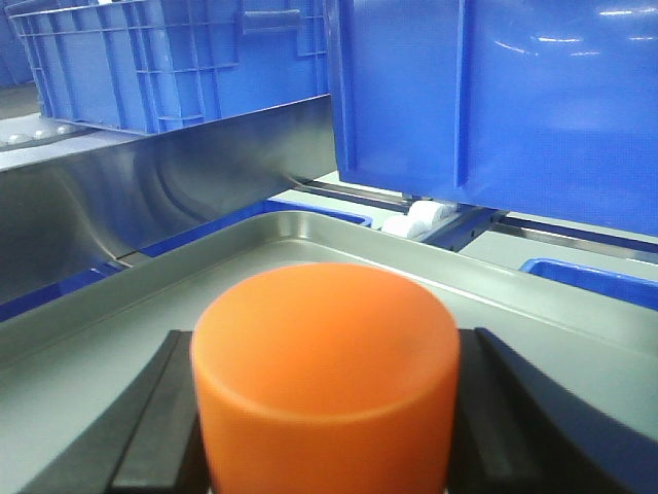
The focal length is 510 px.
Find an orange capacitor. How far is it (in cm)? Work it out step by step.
Location: (325, 364)
Edge pixels: (195, 378), (457, 378)
Size in pixels = 457 - 195 = 262 px
True size ≈ 4.0 cm
Distance = focal length * true size / size in pixels = 510 * 4.0 / 262 = 7.8 cm
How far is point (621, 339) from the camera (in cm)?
23.5
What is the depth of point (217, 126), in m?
0.452
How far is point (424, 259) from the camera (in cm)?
30.1
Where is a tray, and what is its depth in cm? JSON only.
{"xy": [74, 350], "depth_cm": 24.3}
